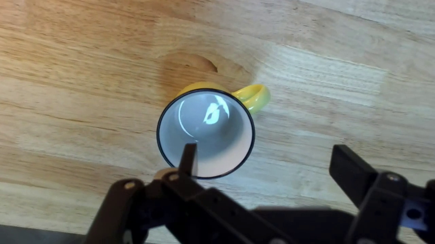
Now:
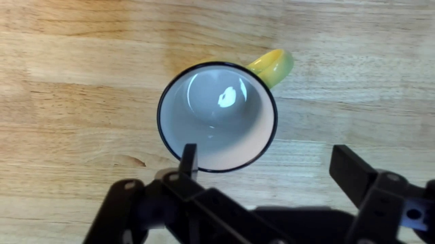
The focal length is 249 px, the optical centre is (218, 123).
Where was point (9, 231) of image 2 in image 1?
[42, 134]
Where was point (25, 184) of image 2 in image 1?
[81, 75]
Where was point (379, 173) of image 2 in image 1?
on the gripper
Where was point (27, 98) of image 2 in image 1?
out of view
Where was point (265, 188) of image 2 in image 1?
[325, 113]
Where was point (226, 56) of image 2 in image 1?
out of view
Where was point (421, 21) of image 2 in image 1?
out of view
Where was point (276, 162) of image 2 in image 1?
[341, 86]
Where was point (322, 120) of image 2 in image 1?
[390, 47]
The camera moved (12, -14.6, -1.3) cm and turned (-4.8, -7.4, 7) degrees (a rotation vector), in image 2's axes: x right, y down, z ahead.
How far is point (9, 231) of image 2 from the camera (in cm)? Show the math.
Match in image 1: (42, 134)
Lens distortion: small
Corrected for the turn = (42, 134) rotated by (4.8, 7.4, -7) degrees = (88, 131)
Parallax in y = 131 − 231 = -100 px
Pixels from centre = 131 − 123 = 8 px
Depth = (focal length × move down − pixels from centre × move ahead) ÷ parallax = (249 × (-14.6) − 8 × (-1.3)) ÷ (-100) = (-3635.4 − (-10.4)) ÷ (-100) = -3625 ÷ (-100) = 36.2 cm
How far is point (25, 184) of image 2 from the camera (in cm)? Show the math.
Match in image 1: (81, 75)
Lens distortion: small
Corrected for the turn = (81, 75) rotated by (4.8, 7.4, -7) degrees = (113, 71)
Parallax in y = 71 − 184 = -113 px
Pixels from centre = 71 − 123 = -52 px
Depth = (focal length × move down − pixels from centre × move ahead) ÷ parallax = (249 × (-14.6) − (-52) × (-1.3)) ÷ (-113) = (-3635.4 − 67.6) ÷ (-113) = -3703 ÷ (-113) = 32.8 cm
